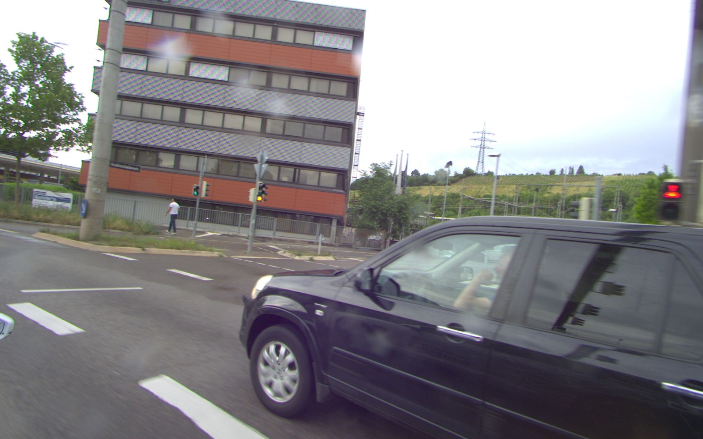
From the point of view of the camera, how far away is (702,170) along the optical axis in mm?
5365

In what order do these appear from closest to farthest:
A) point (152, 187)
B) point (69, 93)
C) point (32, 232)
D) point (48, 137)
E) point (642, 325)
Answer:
point (642, 325) → point (32, 232) → point (48, 137) → point (69, 93) → point (152, 187)

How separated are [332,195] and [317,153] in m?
3.78

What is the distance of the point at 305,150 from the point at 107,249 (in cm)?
2224

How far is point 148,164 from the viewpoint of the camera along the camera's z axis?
1256 inches

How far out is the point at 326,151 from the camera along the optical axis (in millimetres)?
31571

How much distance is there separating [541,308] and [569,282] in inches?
54.5

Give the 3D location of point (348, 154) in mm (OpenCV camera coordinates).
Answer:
(-397, -6308, 31678)

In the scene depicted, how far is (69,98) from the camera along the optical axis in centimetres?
1796

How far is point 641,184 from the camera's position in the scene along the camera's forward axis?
27283mm

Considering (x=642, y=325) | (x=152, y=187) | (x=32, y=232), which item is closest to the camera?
(x=642, y=325)

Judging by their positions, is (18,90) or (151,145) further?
(151,145)

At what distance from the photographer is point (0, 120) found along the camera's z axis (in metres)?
16.8

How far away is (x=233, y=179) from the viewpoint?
3136 cm

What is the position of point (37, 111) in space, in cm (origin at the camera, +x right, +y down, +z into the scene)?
(-1446, -523, 1658)

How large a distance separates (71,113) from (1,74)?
2916mm

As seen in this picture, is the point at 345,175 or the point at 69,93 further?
the point at 345,175

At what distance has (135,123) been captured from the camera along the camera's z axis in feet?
103

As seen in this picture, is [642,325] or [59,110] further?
[59,110]

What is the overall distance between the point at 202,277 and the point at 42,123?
1585 cm

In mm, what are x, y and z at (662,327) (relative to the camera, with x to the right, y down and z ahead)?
(2357, 722, 2751)

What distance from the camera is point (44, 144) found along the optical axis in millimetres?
17519

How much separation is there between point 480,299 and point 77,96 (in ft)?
78.4
